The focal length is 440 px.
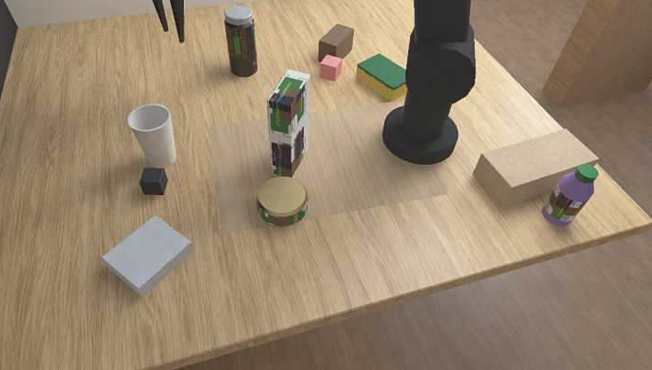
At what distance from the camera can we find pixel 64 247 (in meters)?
0.680

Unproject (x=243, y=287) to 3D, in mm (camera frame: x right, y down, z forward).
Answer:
(-121, 150, 652)

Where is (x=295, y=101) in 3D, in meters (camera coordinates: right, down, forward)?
(-0.047, -0.130, 0.686)

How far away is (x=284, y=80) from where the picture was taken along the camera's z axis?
0.707 m

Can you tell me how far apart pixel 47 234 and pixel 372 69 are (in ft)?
2.244

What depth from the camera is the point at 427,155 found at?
80.9 cm

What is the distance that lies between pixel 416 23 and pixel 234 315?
51.2cm

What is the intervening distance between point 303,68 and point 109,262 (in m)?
0.593

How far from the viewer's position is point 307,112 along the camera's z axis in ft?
2.516

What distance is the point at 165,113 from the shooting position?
0.759 meters

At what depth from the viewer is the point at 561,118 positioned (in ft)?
6.311

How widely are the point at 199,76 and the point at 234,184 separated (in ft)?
1.094

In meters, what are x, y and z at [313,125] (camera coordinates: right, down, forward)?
(-0.025, -0.120, 0.890)

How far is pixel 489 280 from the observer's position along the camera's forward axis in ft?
4.558

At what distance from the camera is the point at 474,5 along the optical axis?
256.4 cm

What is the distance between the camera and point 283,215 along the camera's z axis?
2.298 ft

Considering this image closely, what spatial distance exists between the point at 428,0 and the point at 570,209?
401 mm

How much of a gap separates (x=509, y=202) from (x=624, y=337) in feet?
2.813
